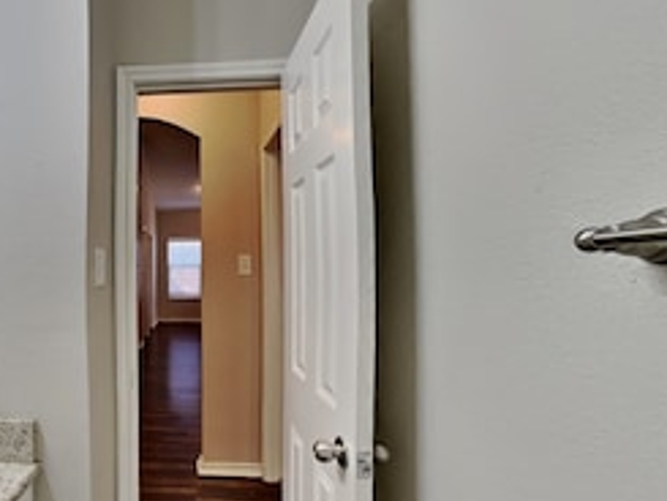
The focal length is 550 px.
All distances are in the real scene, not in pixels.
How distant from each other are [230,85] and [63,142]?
2.69 feet

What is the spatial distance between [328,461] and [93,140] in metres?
1.05

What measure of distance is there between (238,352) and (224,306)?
28 cm

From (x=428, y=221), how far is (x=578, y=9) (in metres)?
0.47

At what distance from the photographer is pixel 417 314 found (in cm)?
124

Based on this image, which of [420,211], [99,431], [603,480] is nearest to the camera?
[603,480]

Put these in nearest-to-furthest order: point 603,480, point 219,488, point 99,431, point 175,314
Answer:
point 603,480
point 99,431
point 219,488
point 175,314

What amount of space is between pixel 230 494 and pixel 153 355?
424cm

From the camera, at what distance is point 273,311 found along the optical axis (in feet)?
9.44

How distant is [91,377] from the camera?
1389mm

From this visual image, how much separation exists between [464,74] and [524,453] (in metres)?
0.60

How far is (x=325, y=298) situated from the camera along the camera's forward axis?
4.60ft

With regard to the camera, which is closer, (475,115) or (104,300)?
(475,115)

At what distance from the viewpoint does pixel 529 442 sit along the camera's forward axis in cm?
86

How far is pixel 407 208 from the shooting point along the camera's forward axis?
1299 millimetres

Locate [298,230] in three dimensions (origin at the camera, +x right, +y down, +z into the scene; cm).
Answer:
(-14, -6, 171)

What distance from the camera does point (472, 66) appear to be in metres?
1.03

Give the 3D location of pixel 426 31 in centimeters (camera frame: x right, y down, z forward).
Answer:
(14, -42, 119)

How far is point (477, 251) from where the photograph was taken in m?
1.01

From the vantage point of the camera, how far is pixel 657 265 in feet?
2.21

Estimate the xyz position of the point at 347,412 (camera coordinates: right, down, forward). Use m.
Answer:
(0.00, 0.34, 1.20)

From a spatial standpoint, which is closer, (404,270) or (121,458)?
(404,270)
